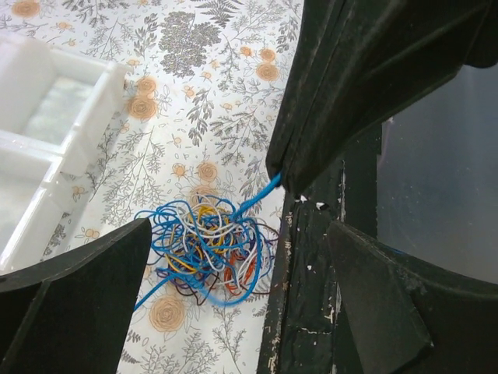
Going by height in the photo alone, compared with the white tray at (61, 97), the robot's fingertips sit lower.
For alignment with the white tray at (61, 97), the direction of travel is left.
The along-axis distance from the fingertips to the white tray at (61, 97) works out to 29.4 cm.
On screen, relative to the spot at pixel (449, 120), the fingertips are lower.
